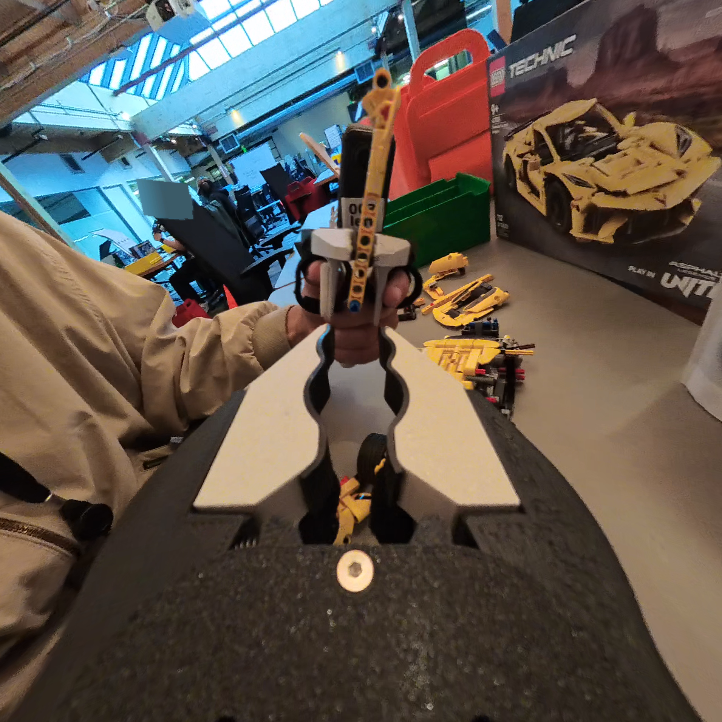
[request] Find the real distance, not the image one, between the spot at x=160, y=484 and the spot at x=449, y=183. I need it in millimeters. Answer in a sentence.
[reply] The distance from the spot at x=160, y=484 to the spot at x=449, y=183 is 803 millimeters.
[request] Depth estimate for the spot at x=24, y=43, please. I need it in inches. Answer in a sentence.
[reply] In this image, the depth of the spot at x=24, y=43 is roughly 134.2 inches.
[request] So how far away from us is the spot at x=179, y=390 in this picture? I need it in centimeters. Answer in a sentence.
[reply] The spot at x=179, y=390 lies at roughly 41.4 centimeters from the camera.
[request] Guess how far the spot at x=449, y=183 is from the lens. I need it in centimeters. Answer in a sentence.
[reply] The spot at x=449, y=183 has a depth from the camera of 69.5 centimeters.
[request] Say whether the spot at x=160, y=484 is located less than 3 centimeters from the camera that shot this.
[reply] Nope
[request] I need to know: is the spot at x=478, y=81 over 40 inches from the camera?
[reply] Nope
